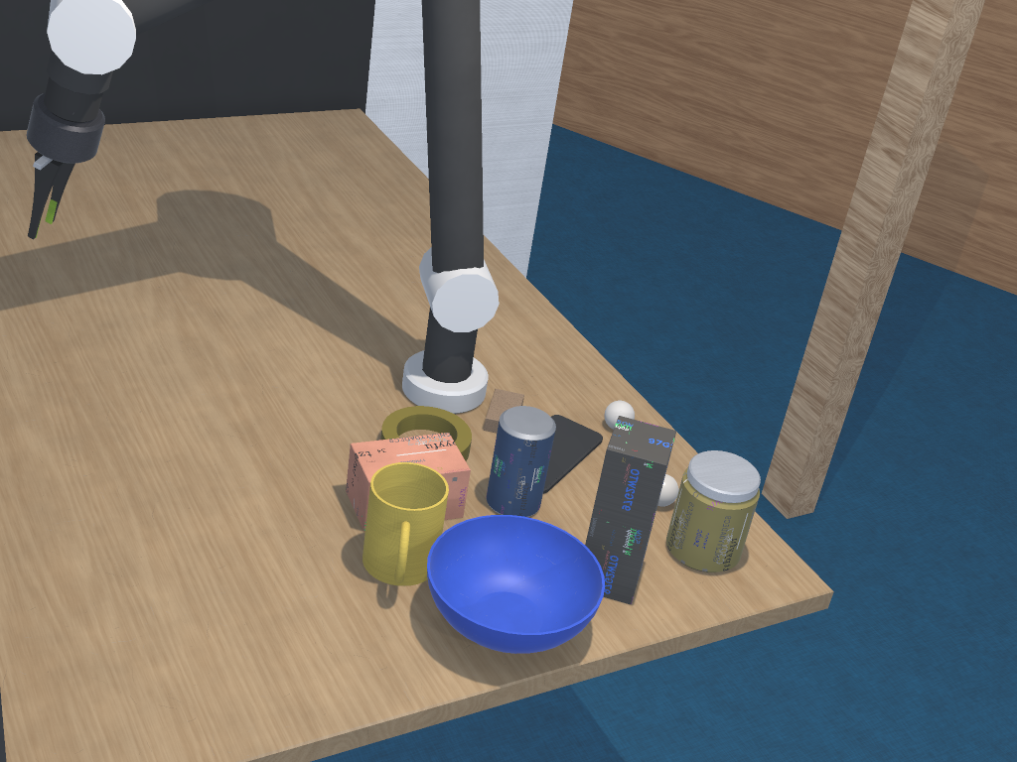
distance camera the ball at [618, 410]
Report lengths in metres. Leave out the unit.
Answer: 1.77
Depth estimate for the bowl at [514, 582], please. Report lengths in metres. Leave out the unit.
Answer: 1.51
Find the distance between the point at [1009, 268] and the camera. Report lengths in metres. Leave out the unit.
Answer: 4.17
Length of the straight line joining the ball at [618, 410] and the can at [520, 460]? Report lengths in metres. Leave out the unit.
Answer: 0.25
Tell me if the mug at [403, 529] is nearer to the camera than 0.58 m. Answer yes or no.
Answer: no
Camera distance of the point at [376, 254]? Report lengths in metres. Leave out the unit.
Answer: 2.11
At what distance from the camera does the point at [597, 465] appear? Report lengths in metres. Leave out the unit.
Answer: 1.72
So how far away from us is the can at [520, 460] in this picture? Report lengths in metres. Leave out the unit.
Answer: 1.56
